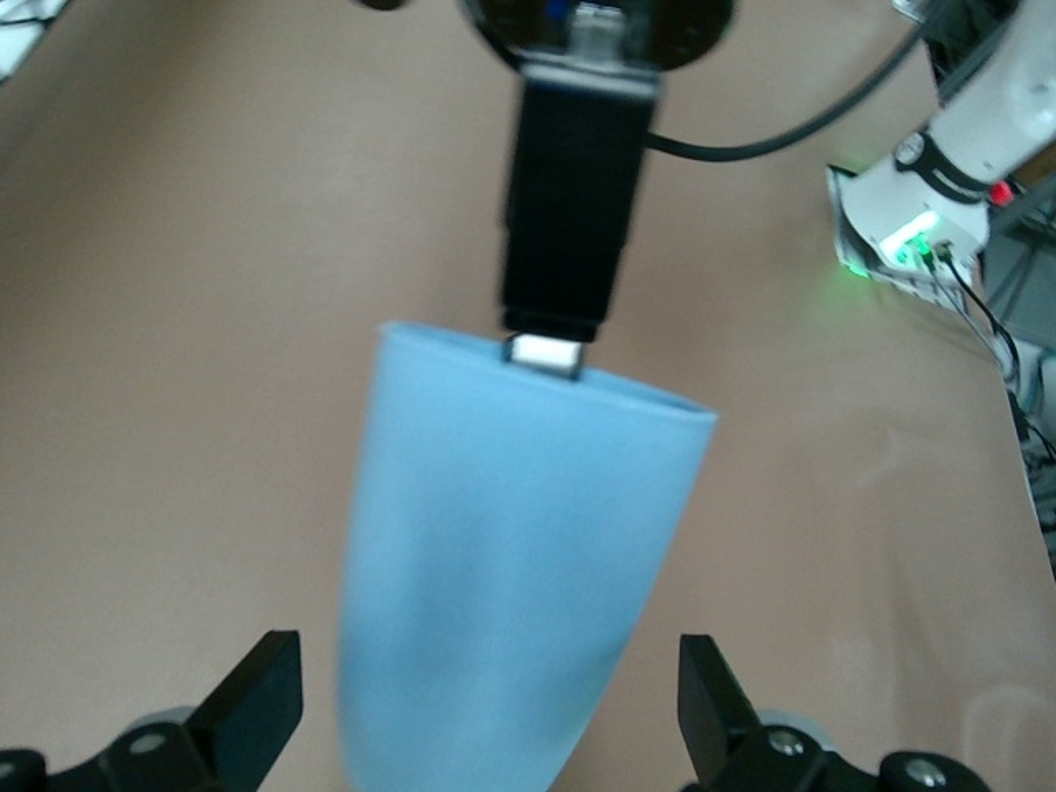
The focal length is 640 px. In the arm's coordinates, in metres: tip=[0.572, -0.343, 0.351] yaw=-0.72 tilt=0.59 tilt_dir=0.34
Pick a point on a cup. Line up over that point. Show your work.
Cup: at (495, 545)
Going straight down, the gripper lands at: (468, 650)
Error right in the image ≈ 0.003 m
Error up in the image ≈ 0.027 m
Image right, in the arm's axes = (cos(yaw), sin(yaw)) = (cos(-0.72), sin(-0.72)) = (0.752, -0.659)
Image up, in the arm's axes = (-sin(yaw), cos(yaw)) = (0.659, 0.752)
Move = error right * image right + error up * image up = 0.003 * (0.752, -0.659) + 0.027 * (0.659, 0.752) = (0.020, 0.018) m
Goal = tip + move = (0.572, -0.343) + (0.020, 0.018) = (0.592, -0.325) m
Length of the move = sqrt(0.020^2 + 0.018^2) = 0.027 m
Already lined up (within 0.02 m)? 0.027 >= 0.02, so no
